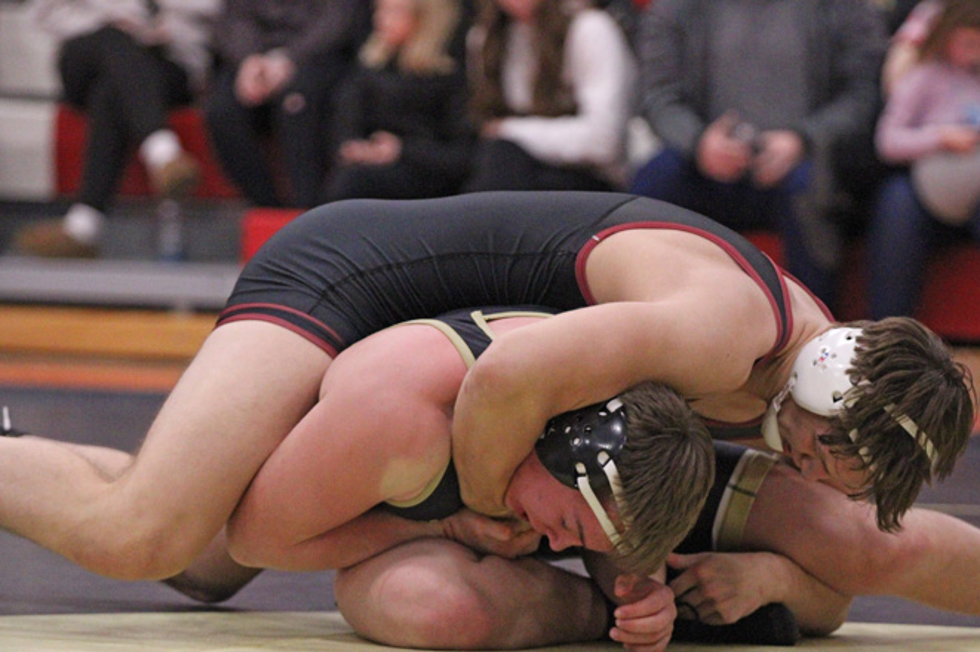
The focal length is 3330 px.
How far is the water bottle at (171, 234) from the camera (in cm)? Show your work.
Endpoints: (170, 198), (170, 262)
Actual size ≈ 26.6 cm
Apparent size = 262 - 198 = 64 px
Depth = focal length · actual size / apparent size = 3330 · 26.6 / 64 = 1384.0 cm
